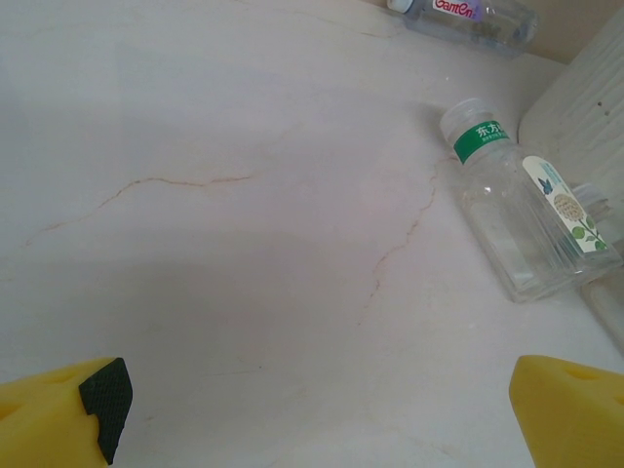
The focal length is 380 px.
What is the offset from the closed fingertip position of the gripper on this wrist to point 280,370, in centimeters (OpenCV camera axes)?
(-1.8, 3.5, 10.1)

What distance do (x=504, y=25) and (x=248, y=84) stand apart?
1.114 ft

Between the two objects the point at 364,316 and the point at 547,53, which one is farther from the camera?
the point at 547,53

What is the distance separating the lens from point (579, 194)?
0.327 metres

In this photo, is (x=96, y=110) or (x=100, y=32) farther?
(x=100, y=32)

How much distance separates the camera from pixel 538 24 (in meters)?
0.451

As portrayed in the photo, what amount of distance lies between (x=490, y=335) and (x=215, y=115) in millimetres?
240

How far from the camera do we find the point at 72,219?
0.199m

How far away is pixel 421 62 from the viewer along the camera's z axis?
0.407m

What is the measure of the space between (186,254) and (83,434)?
0.137 metres

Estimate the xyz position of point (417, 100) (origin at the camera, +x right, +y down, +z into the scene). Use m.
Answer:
(0.101, -0.127, 0.367)

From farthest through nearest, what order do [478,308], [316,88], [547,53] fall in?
[547,53] → [316,88] → [478,308]

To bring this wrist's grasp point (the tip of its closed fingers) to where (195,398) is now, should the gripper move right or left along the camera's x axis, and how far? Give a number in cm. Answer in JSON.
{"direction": "left", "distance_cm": 5.6}

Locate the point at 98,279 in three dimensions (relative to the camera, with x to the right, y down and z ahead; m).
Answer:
(-0.106, 0.023, 0.188)

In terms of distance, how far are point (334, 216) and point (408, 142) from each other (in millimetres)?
116

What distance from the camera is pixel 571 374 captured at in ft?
0.255

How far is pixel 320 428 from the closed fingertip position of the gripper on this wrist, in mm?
111

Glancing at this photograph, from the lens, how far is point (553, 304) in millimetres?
284

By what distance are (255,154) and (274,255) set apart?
79mm

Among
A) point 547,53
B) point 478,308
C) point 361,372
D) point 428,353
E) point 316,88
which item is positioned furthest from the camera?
point 547,53

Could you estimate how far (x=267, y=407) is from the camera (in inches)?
7.24

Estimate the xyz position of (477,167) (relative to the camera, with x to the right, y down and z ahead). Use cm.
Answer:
(12.5, -5.0, 29.0)

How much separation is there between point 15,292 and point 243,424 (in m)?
0.121

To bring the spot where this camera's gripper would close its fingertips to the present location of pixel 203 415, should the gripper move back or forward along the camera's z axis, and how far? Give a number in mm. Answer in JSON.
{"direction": "forward", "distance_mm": 80}

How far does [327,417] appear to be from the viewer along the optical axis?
0.190 meters

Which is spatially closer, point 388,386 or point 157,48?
point 388,386

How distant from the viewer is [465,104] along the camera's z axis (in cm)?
30.2
